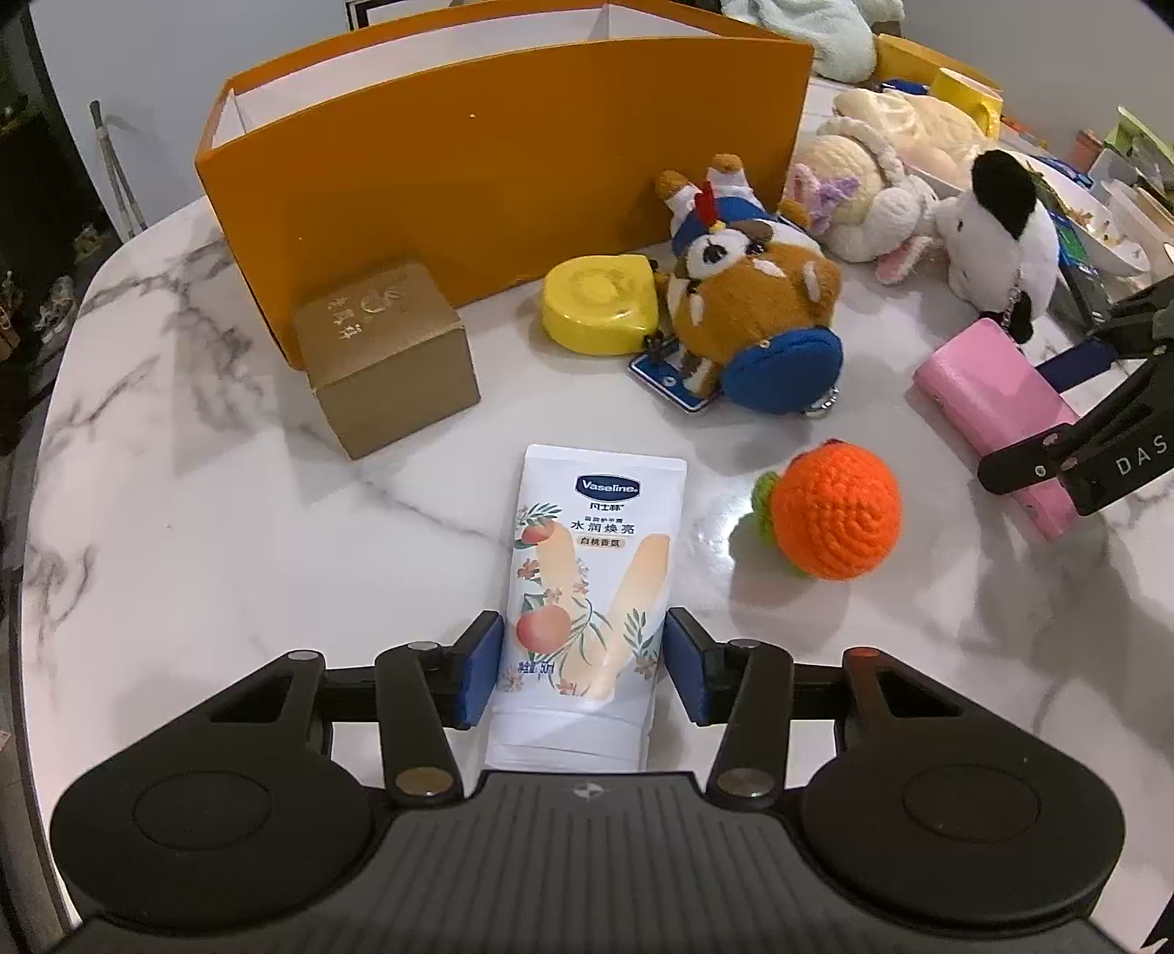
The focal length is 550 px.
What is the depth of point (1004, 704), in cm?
14.7
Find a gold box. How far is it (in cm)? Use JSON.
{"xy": [389, 353], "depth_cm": 17.5}
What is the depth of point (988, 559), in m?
0.18
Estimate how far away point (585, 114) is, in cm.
19.2
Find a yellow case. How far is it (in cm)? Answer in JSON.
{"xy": [599, 301], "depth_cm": 22.0}
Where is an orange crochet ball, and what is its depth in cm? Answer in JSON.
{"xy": [837, 514], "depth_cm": 14.0}
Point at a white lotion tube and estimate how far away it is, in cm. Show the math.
Position in the image: (595, 558)
Edges: (507, 603), (663, 621)
Size in the image = √((663 - 507)² + (621 - 603)²) = 157 px
Physical size ≈ 4.3 cm
Distance = focal length · physical size / size in the image = 550 · 4.3 / 157 = 15.1 cm
